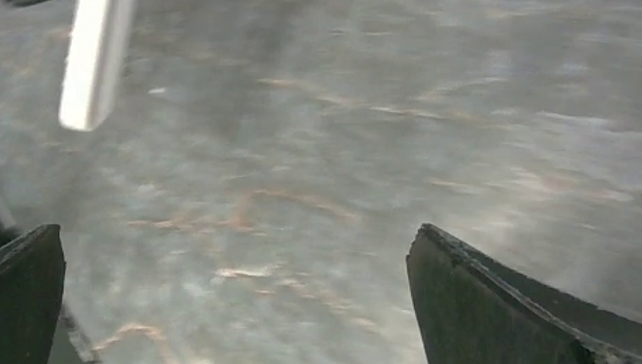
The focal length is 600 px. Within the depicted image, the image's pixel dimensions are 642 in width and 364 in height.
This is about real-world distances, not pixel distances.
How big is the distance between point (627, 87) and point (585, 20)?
28mm

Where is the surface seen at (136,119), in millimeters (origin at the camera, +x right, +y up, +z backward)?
(-116, 39, -360)

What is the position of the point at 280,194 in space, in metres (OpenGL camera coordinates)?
(-0.021, -0.006, -0.286)

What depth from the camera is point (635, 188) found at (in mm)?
202

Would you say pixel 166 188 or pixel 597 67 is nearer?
pixel 597 67

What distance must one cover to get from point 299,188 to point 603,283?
0.129m

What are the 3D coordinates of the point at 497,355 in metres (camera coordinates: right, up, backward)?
(0.028, -0.028, -0.103)

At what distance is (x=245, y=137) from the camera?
0.998ft

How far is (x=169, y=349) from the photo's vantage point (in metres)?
0.320

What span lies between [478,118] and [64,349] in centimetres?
30.0

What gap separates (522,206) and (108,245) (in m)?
0.249

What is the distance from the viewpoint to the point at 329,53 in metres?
0.279

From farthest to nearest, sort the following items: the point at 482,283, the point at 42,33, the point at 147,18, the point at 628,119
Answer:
the point at 42,33, the point at 147,18, the point at 628,119, the point at 482,283

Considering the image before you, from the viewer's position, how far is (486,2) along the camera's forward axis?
0.238 metres

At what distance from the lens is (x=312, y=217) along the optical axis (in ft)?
0.897

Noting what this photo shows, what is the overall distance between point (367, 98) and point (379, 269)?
0.239 ft

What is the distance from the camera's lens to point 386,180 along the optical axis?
254 mm

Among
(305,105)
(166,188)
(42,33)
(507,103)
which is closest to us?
(507,103)

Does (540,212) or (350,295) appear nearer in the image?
(540,212)

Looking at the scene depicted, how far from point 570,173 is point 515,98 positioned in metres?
0.033

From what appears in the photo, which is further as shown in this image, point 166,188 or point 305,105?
point 166,188

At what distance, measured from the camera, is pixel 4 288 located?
0.104 meters

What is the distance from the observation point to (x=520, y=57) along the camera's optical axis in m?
0.227
